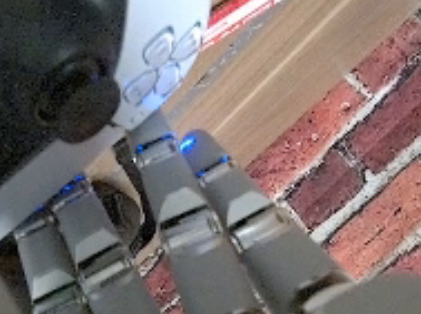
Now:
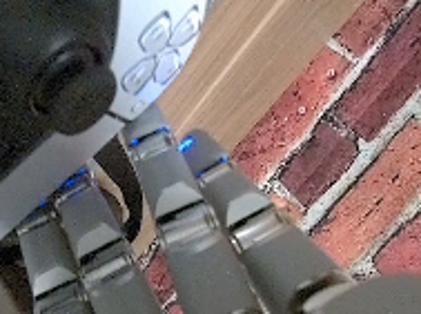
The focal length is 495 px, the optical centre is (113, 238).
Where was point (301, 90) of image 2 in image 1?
[316, 118]
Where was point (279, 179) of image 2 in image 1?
[287, 199]
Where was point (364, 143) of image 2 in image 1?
[370, 175]
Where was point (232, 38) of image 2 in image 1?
[262, 67]
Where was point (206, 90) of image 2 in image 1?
[230, 111]
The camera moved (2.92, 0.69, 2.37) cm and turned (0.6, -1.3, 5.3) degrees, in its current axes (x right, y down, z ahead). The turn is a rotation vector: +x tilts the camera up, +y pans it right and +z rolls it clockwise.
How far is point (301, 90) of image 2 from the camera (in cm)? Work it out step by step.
Match in image 1: (316, 118)
Lens distortion: small, but non-square pixels can throw off triangulation
Depth by eye ~ 58.0 cm
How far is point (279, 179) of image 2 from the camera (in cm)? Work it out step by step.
Match in image 1: (287, 199)
Lens distortion: small, but non-square pixels can throw off triangulation
Depth by eye ~ 60.8 cm
